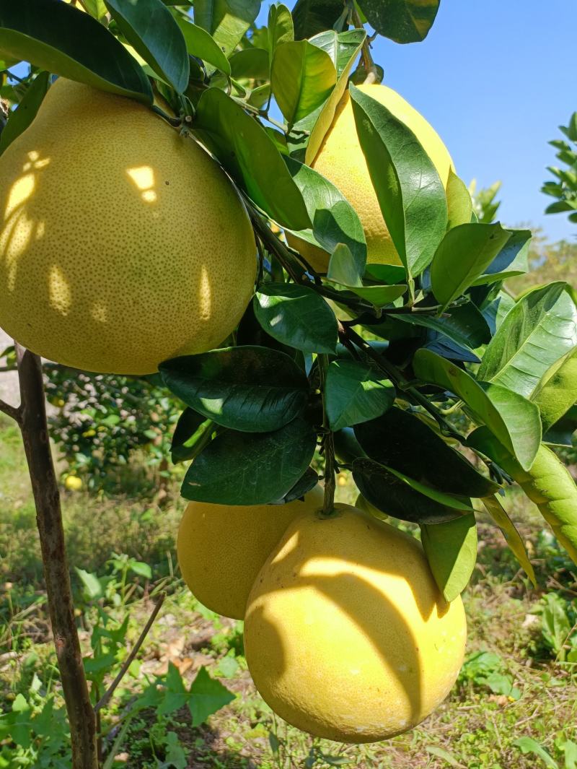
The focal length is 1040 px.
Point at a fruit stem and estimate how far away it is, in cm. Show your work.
Pixel: (327, 442)
Edges: (322, 353), (330, 515)
Span in the image = √((330 − 322)² + (515 − 353)²) = 162 px
Physical span ≈ 11.1 cm
Distance from the camera = focal length × physical span / span in the image = 1040 × 11.1 / 162 = 71.3 cm
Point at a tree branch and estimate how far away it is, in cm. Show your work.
Pixel: (130, 655)
Edges: (97, 711), (165, 593)
Span in the image = √((165 − 97)² + (711 − 593)²) = 136 px
Physical span ≈ 13.1 cm
Distance from the camera = focal length × physical span / span in the image = 1040 × 13.1 / 136 = 100.2 cm
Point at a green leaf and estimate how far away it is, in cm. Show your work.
Pixel: (402, 182)
Edges: (351, 84), (431, 259)
Span in the image = √((431 − 351)² + (259 − 84)²) = 192 px
Physical span ≈ 11.6 cm
Distance from the camera = focal length × physical span / span in the image = 1040 × 11.6 / 192 = 62.8 cm
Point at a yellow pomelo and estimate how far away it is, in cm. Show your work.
Pixel: (350, 629)
Edges: (302, 516), (397, 733)
Span in the image = √((397 − 302)² + (733 − 516)²) = 237 px
Physical span ≈ 15.5 cm
Distance from the camera = focal length × physical span / span in the image = 1040 × 15.5 / 237 = 68.0 cm
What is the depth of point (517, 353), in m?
0.669
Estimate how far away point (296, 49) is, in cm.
65.6
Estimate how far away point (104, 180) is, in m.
0.603
